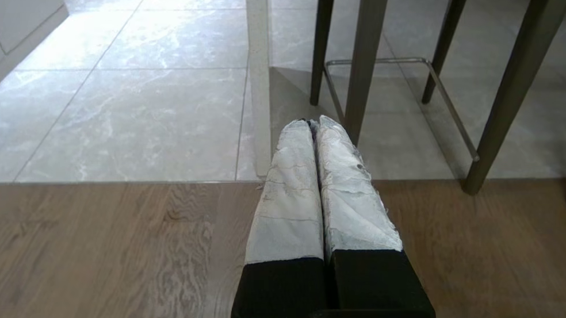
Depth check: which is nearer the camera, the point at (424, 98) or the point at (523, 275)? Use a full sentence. In this photo, of the point at (424, 98) and the point at (523, 275), the one closer to the camera is the point at (523, 275).
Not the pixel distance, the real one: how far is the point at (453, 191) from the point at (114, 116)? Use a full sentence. The direct distance between the point at (453, 191) and the point at (114, 116) works out to 1049 mm.
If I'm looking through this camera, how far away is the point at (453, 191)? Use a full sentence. From where the picture was taken, the point at (453, 191) is about 994 mm away.
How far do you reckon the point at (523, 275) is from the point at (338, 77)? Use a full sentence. A straight line from the point at (523, 275) to the point at (338, 77) would be 872 mm long.
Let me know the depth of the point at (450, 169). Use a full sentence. The z-distance from the camera to the point at (450, 169) is 1050 mm.
